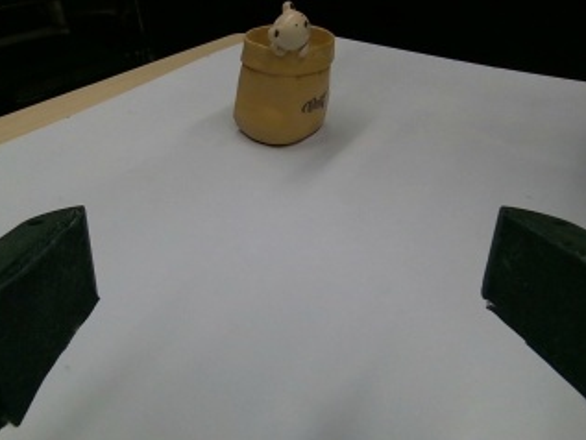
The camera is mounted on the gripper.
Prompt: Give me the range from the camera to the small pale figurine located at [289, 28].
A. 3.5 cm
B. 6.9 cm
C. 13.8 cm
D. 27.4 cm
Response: D

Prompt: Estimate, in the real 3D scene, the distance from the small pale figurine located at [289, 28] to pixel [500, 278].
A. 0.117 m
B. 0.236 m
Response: B

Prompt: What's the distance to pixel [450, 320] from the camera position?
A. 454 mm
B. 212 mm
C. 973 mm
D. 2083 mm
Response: B

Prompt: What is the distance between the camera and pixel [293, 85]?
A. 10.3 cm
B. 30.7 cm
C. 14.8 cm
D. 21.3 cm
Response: B

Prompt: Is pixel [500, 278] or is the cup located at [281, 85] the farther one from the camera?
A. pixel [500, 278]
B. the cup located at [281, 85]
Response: B

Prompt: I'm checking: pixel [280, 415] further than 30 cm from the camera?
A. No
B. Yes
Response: A

